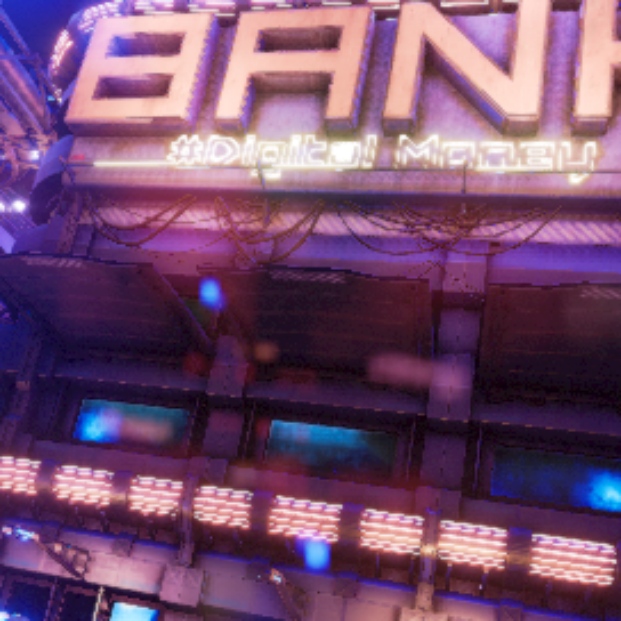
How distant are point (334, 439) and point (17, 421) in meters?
7.64

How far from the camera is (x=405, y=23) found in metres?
18.4

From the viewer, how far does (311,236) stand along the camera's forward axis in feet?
59.8

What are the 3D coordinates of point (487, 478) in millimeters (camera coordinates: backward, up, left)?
(-15396, -3620, -3681)

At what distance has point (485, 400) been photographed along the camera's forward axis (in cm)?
1536

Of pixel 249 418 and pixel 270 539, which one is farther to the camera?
pixel 249 418

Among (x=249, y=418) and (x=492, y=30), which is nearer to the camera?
(x=249, y=418)

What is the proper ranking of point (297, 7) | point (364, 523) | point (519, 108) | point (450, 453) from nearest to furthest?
1. point (364, 523)
2. point (450, 453)
3. point (519, 108)
4. point (297, 7)

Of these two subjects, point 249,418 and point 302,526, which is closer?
point 302,526

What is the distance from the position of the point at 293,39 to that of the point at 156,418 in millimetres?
10018

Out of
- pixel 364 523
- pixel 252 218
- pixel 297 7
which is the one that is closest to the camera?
pixel 364 523

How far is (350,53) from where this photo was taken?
18283 mm

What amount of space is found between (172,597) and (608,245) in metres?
12.0

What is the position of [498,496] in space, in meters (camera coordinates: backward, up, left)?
(-15.18, -3.96, -3.88)

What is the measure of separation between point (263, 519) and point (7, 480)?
610 centimetres

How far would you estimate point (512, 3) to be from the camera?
19.6 m

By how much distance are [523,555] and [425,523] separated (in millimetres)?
1827

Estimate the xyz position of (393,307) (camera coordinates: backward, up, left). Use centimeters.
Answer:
(-1343, -3, -145)

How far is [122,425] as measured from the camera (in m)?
17.5

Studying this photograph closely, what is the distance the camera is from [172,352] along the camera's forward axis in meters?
17.1

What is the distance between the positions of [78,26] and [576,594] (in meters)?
20.2

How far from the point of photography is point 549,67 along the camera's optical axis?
705 inches

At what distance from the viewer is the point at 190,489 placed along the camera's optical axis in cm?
1485
